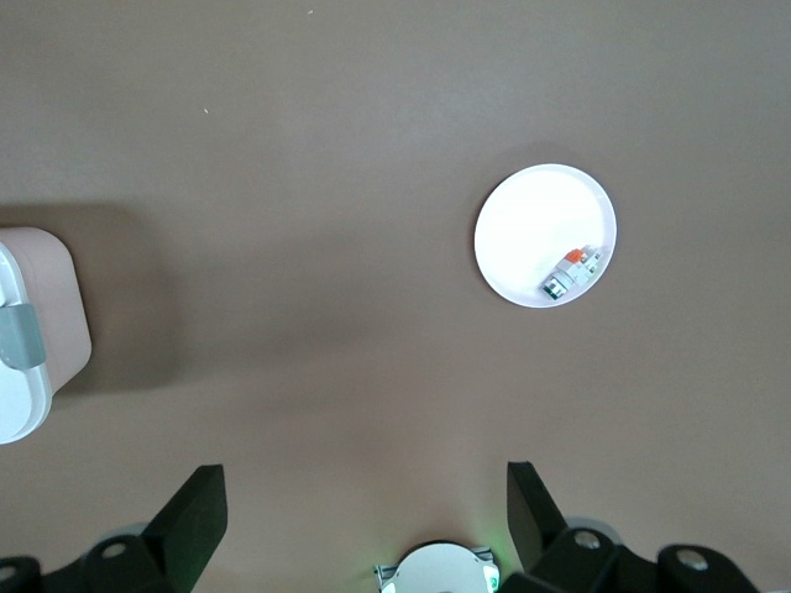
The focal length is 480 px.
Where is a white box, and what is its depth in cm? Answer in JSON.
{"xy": [45, 340], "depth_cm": 50.5}
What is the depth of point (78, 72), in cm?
54.7
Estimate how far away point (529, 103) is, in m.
0.583
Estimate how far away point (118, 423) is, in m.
0.666
